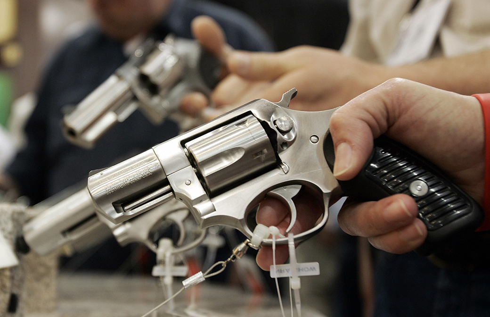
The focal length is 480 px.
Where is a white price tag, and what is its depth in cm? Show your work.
Location: (299, 269)
Edge pixels: (270, 271), (319, 268)
Span in pixels = √((319 - 270)² + (271 - 268)²) = 49 px
Actual span ≈ 2.5 cm
Distance = focal length × actual span / span in pixels = 480 × 2.5 / 49 = 24.5 cm
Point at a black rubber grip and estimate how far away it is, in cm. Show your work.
Location: (416, 184)
Edge pixels: (325, 138), (477, 227)
Span in pixels = √((477 - 325)² + (227 - 138)²) = 176 px
Actual span ≈ 8.5 cm
Distance = focal length × actual span / span in pixels = 480 × 8.5 / 176 = 23.2 cm
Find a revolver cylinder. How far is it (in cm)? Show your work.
Location: (232, 153)
Edge pixels: (197, 167), (268, 139)
Span in pixels = √((268 - 197)² + (167 - 139)²) = 76 px
Actual span ≈ 4.1 cm
Distance = focal length × actual span / span in pixels = 480 × 4.1 / 76 = 25.9 cm
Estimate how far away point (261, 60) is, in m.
0.368
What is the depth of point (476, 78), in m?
0.278
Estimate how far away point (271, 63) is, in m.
0.361
